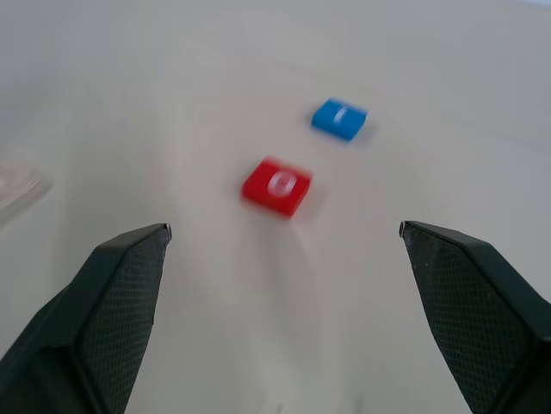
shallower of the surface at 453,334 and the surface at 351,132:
surface at 453,334
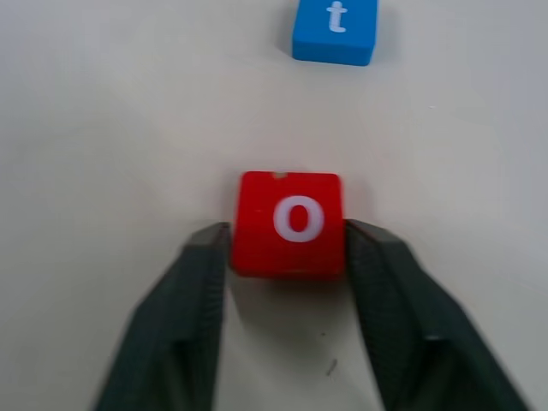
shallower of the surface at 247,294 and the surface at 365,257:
surface at 365,257
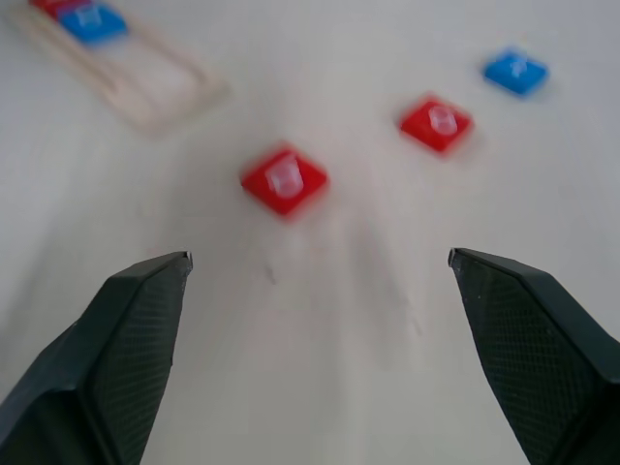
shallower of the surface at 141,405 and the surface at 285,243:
surface at 141,405
